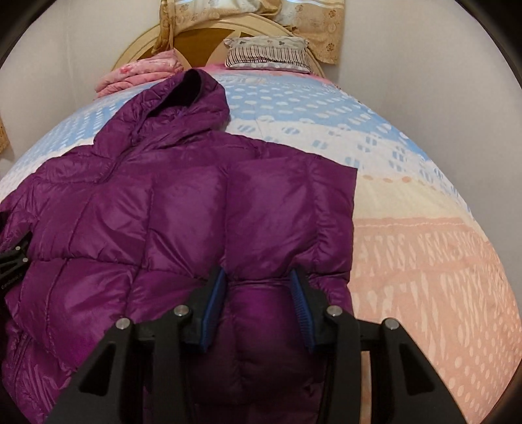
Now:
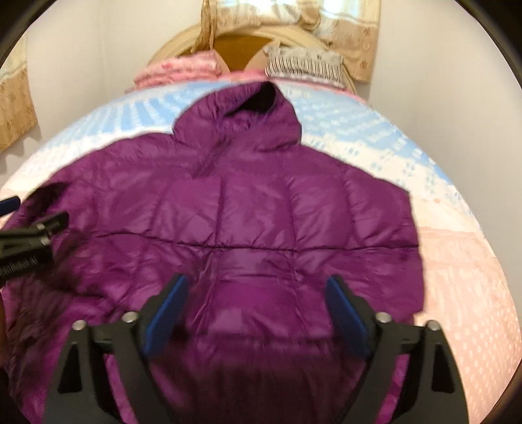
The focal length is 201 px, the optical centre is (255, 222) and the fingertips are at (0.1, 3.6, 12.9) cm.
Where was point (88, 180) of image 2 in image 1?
[22, 206]
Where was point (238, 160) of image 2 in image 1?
[133, 164]
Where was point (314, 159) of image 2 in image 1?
[221, 145]
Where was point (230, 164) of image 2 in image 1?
[124, 170]
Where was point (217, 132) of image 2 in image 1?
[131, 135]
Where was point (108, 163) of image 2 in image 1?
[37, 186]
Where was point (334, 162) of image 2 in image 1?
[249, 146]
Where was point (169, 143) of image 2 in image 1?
[85, 156]
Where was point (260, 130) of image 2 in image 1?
[173, 125]
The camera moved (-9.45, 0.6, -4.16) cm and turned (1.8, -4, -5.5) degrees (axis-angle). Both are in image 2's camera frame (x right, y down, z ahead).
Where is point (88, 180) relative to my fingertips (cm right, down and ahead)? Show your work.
In image 1: (22, 206)
Lens distortion: too large to triangulate
Depth by eye ≈ 19.4 cm
Right of the camera ≈ -22.3 cm
Down from the camera ≈ -5.6 cm
From the fingertips = (right, down, depth) - fingertips = (-22.3, -5.6, 19.4) - (0.1, 3.6, 12.9) = (-22.4, -9.2, 6.5) cm
Between the fingers? no
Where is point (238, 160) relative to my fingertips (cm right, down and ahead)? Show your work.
In image 1: (133, 164)
Lens distortion: too large to triangulate
Depth by eye ≈ 24.0 cm
Right of the camera ≈ -2.0 cm
Down from the camera ≈ -7.6 cm
From the fingertips = (right, down, depth) - fingertips = (-2.0, -7.6, 24.0) - (0.1, 3.6, 12.9) = (-2.1, -11.2, 11.1) cm
Between the fingers? no
